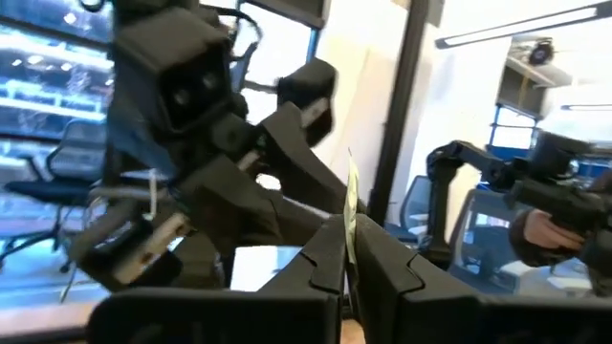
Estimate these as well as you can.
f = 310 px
(1) I'd like to know the distance between pixel (24,66) and pixel (91,261).
A. 0.72 m
B. 1.21 m
C. 3.38 m
D. 2.02 m
Solution: C. 3.38 m
(2) I'd like to know the distance between pixel (6,166) and pixel (51,141).
A. 0.09 m
B. 0.18 m
C. 0.71 m
D. 0.35 m
Solution: D. 0.35 m
(3) I'd like to know the distance between pixel (437,53) and pixel (499,268).
A. 4.18 m
B. 2.15 m
C. 15.79 m
D. 8.12 m
Solution: B. 2.15 m
(4) What's the camera depth reading for pixel (6,166)?
A. 2.42 m
B. 8.84 m
C. 4.62 m
D. 1.26 m
Solution: A. 2.42 m
